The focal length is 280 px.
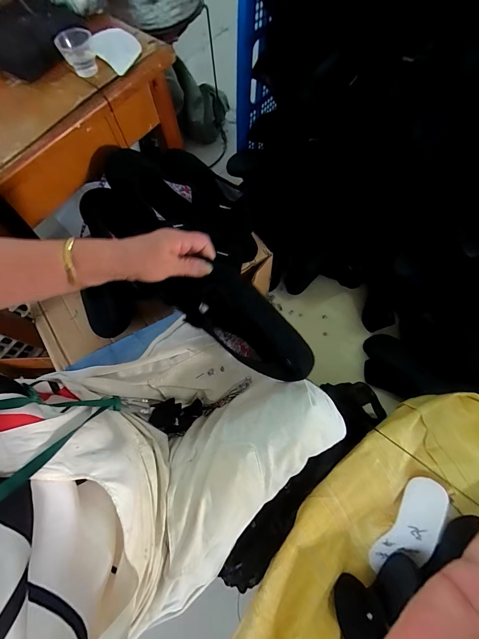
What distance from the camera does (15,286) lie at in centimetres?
28.8

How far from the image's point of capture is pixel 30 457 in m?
0.22

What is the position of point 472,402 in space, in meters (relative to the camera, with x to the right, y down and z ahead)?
(0.502, 0.178, 0.611)

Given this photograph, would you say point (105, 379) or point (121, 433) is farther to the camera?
point (105, 379)

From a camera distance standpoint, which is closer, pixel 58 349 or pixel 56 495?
pixel 56 495

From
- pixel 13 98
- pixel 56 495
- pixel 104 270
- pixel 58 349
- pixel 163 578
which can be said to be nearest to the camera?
pixel 56 495

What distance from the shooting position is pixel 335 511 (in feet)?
1.79

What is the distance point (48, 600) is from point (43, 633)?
0.01 metres

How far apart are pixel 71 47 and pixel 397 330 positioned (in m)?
0.97

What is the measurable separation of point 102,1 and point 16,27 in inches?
6.62

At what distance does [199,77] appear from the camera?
1538 mm

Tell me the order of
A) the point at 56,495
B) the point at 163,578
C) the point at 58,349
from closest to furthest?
the point at 56,495
the point at 163,578
the point at 58,349

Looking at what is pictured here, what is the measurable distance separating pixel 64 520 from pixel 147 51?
26.53 inches

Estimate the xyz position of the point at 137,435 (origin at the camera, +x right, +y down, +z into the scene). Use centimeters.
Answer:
(-14.7, 16.7, 41.0)

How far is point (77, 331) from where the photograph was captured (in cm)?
65.0

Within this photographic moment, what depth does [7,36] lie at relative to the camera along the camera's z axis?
0.52 m

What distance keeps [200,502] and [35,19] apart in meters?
0.83

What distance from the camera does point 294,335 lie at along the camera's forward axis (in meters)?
0.44

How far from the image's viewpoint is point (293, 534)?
527mm

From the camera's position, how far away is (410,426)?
0.59 meters

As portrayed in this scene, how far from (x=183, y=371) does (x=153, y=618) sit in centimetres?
32.0

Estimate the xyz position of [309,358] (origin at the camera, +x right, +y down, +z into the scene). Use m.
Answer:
(0.108, 0.060, 0.441)

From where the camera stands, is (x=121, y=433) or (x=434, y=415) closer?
(x=121, y=433)
